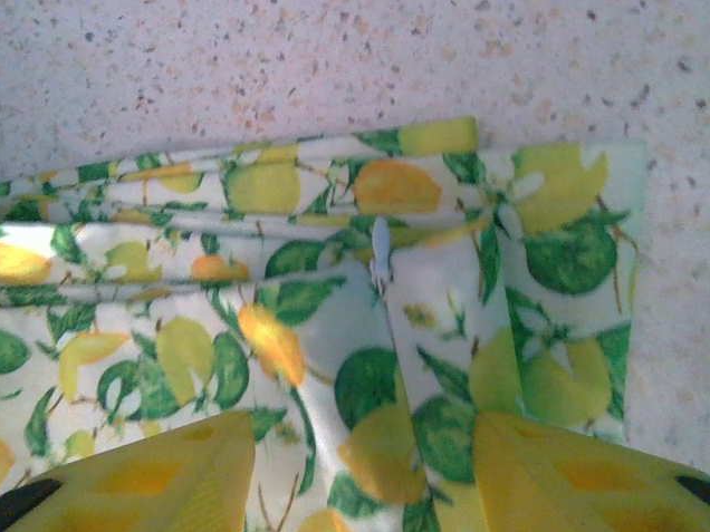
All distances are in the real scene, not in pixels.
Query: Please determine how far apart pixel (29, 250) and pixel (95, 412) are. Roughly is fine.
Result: 6cm.
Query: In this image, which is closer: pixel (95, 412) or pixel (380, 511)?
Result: Pixel (380, 511).
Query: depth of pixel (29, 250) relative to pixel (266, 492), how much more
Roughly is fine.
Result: 3cm.
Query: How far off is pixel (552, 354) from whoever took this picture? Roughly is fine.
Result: 11cm.
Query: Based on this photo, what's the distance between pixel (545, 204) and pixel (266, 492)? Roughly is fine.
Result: 10cm.
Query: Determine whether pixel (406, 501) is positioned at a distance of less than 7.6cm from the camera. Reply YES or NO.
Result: NO.
